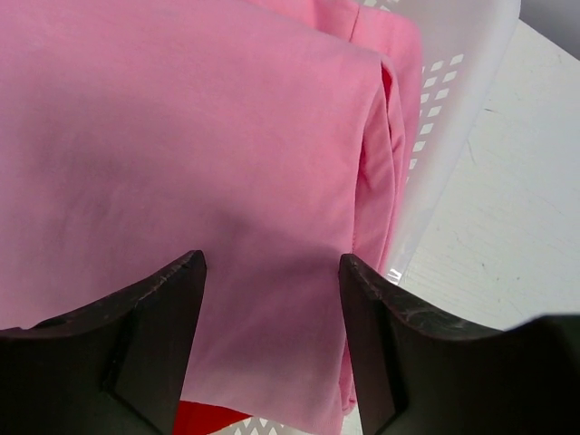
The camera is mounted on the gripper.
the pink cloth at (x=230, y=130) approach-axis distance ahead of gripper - 44 millimetres
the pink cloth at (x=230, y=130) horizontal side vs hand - left
